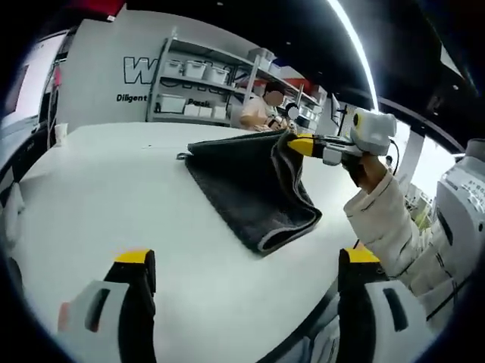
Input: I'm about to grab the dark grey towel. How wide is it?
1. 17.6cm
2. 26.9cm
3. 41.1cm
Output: 1. 17.6cm
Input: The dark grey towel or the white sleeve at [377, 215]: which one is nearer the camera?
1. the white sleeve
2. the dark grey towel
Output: 1. the white sleeve
